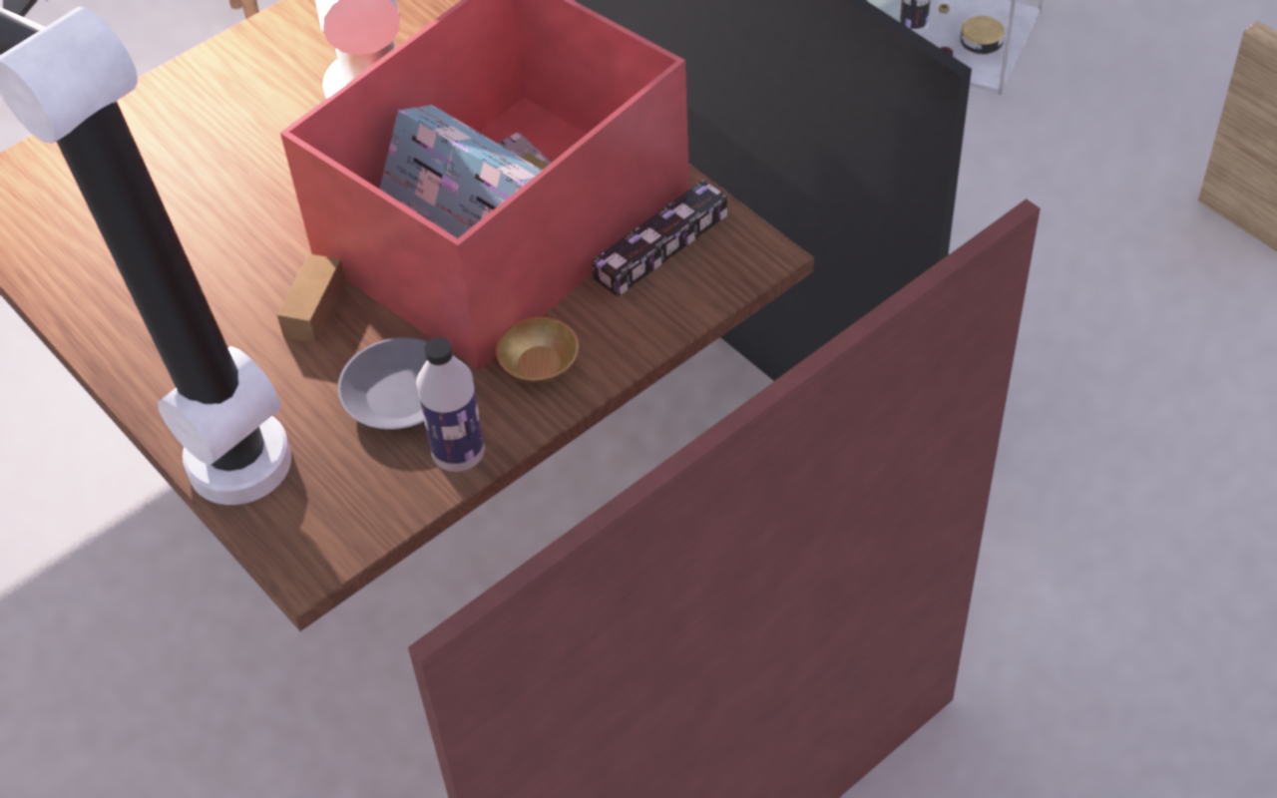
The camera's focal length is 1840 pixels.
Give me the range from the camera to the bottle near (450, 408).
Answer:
207 cm
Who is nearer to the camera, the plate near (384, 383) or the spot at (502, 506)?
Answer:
The plate near (384, 383)
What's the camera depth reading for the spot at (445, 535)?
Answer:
299 cm
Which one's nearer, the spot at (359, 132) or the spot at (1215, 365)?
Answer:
The spot at (359, 132)
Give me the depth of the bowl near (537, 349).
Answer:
227 cm
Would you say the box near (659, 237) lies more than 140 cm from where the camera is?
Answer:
Yes
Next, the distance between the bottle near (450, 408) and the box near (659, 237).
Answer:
41 cm
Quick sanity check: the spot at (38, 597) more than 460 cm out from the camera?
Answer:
No
